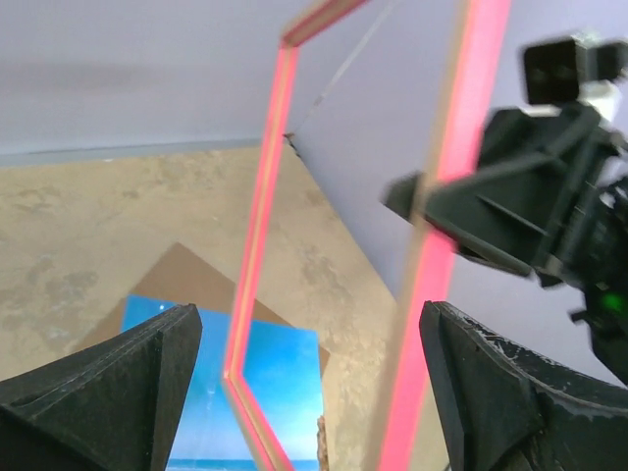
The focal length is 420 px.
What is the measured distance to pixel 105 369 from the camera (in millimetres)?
89

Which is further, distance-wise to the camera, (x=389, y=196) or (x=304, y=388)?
(x=304, y=388)

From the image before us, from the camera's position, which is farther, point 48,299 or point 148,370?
point 48,299

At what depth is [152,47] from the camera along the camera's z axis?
578mm

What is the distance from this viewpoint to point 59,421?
74 mm

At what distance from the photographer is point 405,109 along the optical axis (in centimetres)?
81.5

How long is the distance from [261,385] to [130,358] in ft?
1.748

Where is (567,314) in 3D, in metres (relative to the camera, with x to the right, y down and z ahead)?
(0.432, 0.134, 0.692)

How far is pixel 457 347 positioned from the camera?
115 millimetres

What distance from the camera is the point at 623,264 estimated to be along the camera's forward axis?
0.278 m

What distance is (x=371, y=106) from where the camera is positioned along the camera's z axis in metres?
0.865

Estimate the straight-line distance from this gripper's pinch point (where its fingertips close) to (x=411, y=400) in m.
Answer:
0.103

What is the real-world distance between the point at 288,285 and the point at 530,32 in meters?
0.567

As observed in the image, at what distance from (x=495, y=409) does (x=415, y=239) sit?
12.8 centimetres

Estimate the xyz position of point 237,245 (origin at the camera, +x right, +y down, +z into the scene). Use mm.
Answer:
(-127, 17, 717)

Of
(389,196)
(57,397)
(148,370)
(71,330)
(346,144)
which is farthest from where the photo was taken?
(346,144)

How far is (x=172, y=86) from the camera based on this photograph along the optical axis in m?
0.658

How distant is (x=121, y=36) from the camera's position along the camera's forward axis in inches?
21.24

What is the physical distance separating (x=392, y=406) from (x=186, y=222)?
54.4 centimetres

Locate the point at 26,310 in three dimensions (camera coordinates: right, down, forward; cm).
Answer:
(-32.8, 8.6, 49.1)

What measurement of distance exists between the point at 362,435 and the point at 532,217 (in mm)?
530

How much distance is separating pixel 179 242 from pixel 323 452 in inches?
14.73

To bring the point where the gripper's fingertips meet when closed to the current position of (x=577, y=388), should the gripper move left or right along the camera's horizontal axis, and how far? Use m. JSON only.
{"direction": "right", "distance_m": 0.048}

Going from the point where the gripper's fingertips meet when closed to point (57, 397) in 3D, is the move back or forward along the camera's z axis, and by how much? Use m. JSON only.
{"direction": "back", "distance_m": 0.074}

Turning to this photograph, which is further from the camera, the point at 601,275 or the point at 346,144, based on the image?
the point at 346,144

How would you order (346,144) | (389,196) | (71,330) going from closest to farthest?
(389,196), (71,330), (346,144)

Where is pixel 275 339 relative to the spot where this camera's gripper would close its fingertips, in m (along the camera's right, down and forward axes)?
(-0.059, 0.133, 0.504)
